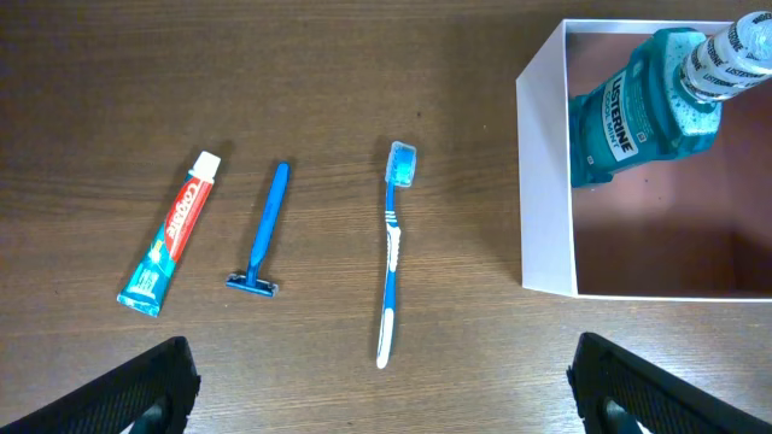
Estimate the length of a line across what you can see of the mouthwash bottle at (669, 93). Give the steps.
True span ~ 7.4 cm
Edge pixels: (651, 36), (689, 155)
Span in the image = sqrt((689 - 651)**2 + (155 - 36)**2) = 125 px
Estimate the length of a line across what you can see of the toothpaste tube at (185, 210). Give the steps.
True span ~ 14.1 cm
Edge pixels: (136, 309), (213, 155)
Span in the image = sqrt((213 - 136)**2 + (309 - 155)**2) = 172 px
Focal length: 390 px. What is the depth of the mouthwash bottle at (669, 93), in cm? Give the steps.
Distance from the camera = focal length * true span / span in the image = 390 * 7.4 / 125 = 23.1 cm
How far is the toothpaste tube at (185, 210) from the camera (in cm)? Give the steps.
Distance from the camera = focal length * true span / span in the image = 390 * 14.1 / 172 = 32.0 cm
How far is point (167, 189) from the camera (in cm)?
34.3
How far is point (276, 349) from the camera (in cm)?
32.8
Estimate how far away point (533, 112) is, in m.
0.313
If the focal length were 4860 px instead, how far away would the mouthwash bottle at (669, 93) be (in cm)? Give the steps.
Distance from the camera = focal length * true span / span in the image = 4860 * 7.4 / 125 = 287.7 cm
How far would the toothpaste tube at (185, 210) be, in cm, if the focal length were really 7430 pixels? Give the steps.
Distance from the camera = focal length * true span / span in the image = 7430 * 14.1 / 172 = 609.1 cm
